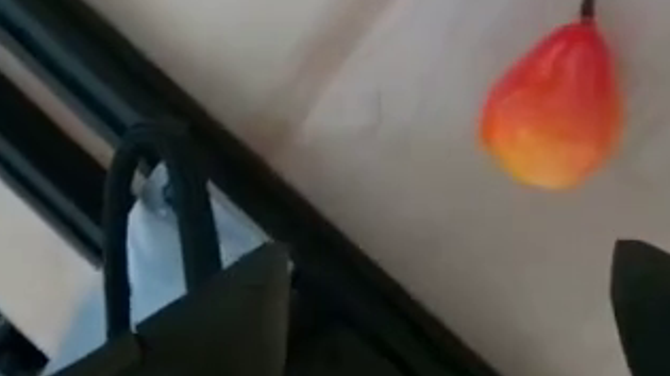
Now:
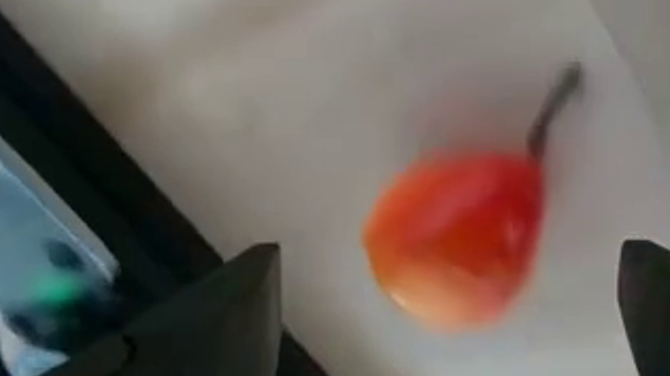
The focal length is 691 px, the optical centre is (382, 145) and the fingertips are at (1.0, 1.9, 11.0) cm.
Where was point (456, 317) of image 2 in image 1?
[568, 164]
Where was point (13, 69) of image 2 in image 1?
[195, 126]
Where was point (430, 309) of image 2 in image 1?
[544, 162]
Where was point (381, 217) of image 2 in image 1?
[488, 108]
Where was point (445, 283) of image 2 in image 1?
[552, 138]
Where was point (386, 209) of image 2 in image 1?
[486, 105]
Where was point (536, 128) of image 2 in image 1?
out of view
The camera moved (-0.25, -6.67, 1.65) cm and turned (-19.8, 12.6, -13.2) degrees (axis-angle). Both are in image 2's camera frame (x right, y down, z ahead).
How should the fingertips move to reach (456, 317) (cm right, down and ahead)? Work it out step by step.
Match in image 1: (568, 164)
Lens distortion: small
Without the rotation = (568, 164) rotated by (19.8, -12.6, 13.2) degrees = (435, -52)
Shift in y = -52 - 317 = -369 px
Pixels from centre = -52 - 145 = -197 px
Depth = (focal length · move down - pixels from centre · move ahead) / shift = (691 · (-6.67) - (-197) · 1.65) / (-369) = (-4608.97 - (-325.05)) / (-369) = -4283.92 / (-369) = 11.6 cm
Right of the camera = (x - centre x) · depth / focal length = (456 - 382) · 11.6 / 691 = 1.2 cm
Down from the camera = (y - centre y) · depth / focal length = (317 - 145) · 11.6 / 691 = 2.9 cm
From the fingertips = (right, down, depth) - fingertips = (1.2, 2.9, 11.6) - (1.0, 1.9, 11.0) = (0.2, 1.0, 0.6) cm
Would the fingertips close on that exact spot? maybe
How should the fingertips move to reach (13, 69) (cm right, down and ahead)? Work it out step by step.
Match in image 1: (195, 126)
Lens distortion: small
Without the rotation = (195, 126) rotated by (19.8, -12.6, 13.2) degrees = (35, -211)
Shift in y = -211 - 69 = -280 px
Pixels from centre = -211 - 145 = -356 px
Depth = (focal length · move down - pixels from centre · move ahead) / shift = (691 · (-6.67) - (-356) · 1.65) / (-280) = (-4608.97 - (-587.4)) / (-280) = -4021.57 / (-280) = 14.4 cm
Right of the camera = (x - centre x) · depth / focal length = (13 - 382) · 14.4 / 691 = -7.7 cm
Down from the camera = (y - centre y) · depth / focal length = (69 - 145) · 14.4 / 691 = -1.6 cm
From the fingertips = (right, down, depth) - fingertips = (-7.7, -1.6, 14.4) - (1.0, 1.9, 11.0) = (-8.7, -3.5, 3.4) cm
Would the fingertips close on that exact spot? no
